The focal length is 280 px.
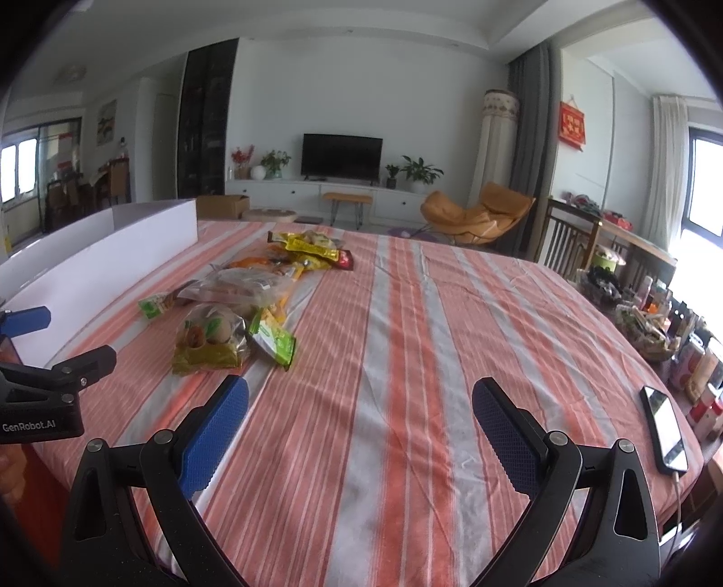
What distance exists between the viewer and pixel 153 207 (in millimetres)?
479

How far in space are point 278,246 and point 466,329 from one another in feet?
1.086

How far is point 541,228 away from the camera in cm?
196.4

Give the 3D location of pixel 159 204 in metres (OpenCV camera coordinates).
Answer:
(-0.446, -0.216, 0.483)

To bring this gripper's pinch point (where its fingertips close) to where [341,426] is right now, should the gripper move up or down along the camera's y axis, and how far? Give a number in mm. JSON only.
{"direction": "down", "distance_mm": 61}

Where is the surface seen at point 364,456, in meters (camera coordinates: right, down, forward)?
(0.005, 0.112, 0.178)

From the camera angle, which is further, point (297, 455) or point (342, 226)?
point (342, 226)

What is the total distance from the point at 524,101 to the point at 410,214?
68.82 inches

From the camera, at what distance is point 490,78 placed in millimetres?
2047

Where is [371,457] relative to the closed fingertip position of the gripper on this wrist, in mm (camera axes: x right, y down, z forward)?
(9, 77, 49)

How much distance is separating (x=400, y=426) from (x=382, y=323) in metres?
0.151

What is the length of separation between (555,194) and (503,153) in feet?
2.268

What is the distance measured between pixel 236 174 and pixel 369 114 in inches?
65.80

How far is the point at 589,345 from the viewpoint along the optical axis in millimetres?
327

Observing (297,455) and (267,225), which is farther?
(267,225)

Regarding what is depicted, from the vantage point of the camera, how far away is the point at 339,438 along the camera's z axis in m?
0.190

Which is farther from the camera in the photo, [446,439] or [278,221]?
[278,221]

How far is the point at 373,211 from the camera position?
2.735m

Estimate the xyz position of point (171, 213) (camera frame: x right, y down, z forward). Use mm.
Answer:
(-375, -176, 452)

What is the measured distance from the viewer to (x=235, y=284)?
29.2cm

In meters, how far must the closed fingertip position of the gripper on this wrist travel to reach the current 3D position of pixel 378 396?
0.115

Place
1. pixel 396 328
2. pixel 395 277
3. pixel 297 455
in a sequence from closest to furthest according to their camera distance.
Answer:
pixel 297 455 → pixel 396 328 → pixel 395 277

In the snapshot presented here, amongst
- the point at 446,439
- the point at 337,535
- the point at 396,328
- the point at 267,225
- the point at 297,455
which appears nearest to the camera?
the point at 337,535

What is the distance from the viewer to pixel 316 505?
140 millimetres

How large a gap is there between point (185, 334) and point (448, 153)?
3032 millimetres

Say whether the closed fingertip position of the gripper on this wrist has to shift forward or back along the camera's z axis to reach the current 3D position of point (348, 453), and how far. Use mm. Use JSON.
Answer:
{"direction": "forward", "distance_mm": 50}

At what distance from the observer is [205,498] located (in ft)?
0.413
